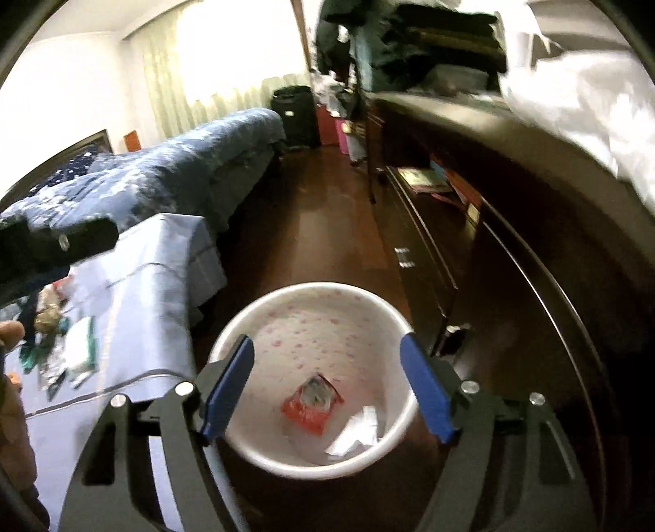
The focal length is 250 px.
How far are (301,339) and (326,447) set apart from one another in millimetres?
184

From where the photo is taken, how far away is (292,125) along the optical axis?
2.248 meters

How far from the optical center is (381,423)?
339mm

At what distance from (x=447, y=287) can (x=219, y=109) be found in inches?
124.04

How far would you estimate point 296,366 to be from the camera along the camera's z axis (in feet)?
1.270

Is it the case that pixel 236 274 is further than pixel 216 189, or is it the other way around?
pixel 236 274

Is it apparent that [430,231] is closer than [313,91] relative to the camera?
Yes

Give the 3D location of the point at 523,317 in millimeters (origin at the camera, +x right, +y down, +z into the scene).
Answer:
(180, 42, 180)

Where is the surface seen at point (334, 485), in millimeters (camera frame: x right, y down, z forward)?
(12, 437, 375)

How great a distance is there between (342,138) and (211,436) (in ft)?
8.057

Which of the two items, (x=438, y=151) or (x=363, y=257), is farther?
(x=363, y=257)

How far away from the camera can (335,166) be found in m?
1.969

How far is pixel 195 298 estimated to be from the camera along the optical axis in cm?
51.8

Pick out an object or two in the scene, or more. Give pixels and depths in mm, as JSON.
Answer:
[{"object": "black suitcase", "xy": [295, 115], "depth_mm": 2186}, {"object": "white bin", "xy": [262, 311], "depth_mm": 295}, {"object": "red wrapper", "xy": [311, 403], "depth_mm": 379}, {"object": "white crumpled paper", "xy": [356, 434], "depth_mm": 333}, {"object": "pale blue cloth", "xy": [135, 287], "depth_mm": 222}]

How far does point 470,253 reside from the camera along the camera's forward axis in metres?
0.291

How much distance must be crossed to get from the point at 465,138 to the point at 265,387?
1.420 feet

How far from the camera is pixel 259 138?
1.238 m

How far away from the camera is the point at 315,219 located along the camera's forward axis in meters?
1.309
